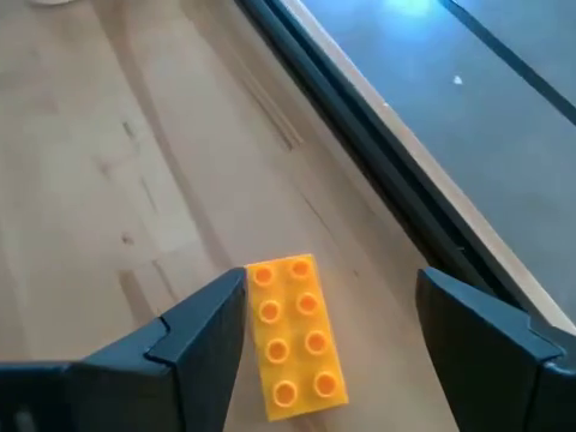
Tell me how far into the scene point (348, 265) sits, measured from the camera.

198mm

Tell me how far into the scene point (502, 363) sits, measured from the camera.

67mm

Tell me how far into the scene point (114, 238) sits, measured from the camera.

201mm

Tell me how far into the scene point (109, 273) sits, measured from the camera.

192mm

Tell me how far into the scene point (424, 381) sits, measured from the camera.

173mm

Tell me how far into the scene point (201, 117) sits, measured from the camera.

240mm

